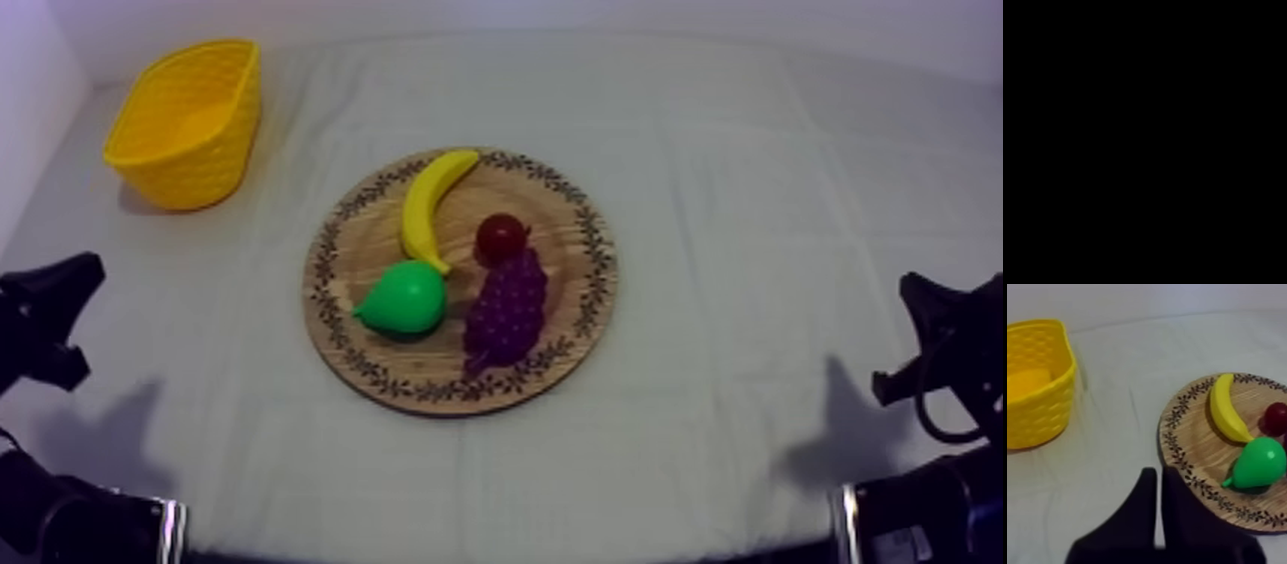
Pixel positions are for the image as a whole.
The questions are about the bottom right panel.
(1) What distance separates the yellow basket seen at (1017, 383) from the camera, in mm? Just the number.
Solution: 538
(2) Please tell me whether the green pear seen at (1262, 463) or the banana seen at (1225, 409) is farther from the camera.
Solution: banana
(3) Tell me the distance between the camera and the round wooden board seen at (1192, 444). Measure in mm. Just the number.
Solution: 444
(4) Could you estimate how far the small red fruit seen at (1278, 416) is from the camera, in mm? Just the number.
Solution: 441
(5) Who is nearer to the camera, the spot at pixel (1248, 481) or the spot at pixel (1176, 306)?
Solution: spot at pixel (1248, 481)
